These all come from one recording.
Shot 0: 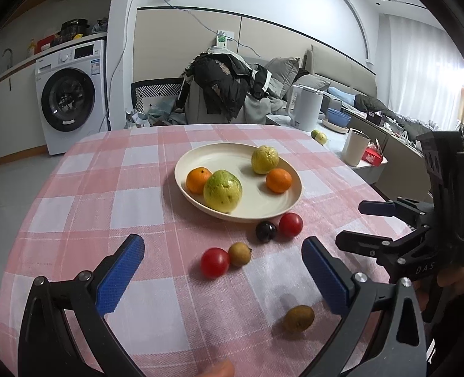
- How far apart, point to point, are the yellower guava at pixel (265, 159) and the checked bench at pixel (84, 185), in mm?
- roughly 304 mm
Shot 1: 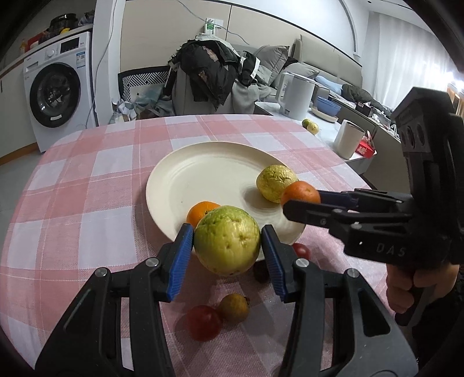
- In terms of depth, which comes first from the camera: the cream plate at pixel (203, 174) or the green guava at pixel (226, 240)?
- the green guava
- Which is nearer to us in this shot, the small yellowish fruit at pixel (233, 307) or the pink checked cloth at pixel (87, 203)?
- the small yellowish fruit
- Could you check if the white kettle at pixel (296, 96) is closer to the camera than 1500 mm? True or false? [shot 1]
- true
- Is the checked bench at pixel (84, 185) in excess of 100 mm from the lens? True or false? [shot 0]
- true
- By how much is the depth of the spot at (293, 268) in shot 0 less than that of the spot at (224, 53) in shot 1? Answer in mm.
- 712 mm
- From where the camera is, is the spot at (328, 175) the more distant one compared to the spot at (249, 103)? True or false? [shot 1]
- false
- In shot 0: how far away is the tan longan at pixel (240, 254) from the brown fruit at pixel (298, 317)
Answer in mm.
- roughly 85 mm
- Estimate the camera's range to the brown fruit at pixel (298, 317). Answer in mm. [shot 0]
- roughly 125 mm
